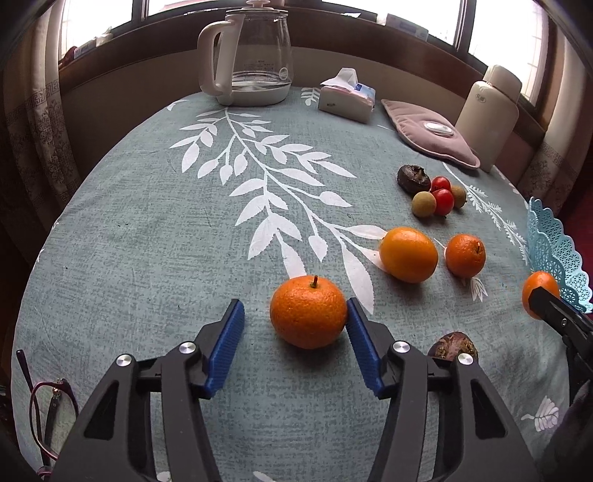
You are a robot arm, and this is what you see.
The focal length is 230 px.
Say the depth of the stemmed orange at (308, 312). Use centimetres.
Looks like 10.1 cm.
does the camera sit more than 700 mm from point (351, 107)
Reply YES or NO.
NO.
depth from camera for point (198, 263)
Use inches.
Roughly 5.6 in from the viewpoint.
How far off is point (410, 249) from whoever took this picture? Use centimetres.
13.6 cm from the camera.
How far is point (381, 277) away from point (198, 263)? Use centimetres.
Roughly 12.9 cm in a straight line.
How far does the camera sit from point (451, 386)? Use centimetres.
5.5 cm from the camera.
